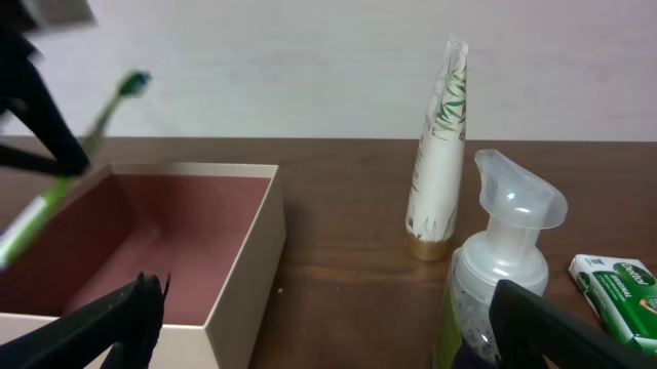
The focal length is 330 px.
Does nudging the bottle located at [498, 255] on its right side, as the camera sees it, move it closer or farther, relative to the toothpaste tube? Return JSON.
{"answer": "farther"}
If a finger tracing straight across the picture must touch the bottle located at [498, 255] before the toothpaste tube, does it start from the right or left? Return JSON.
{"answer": "left"}
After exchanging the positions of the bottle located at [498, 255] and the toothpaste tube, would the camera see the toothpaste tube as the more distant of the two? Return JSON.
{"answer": "no"}
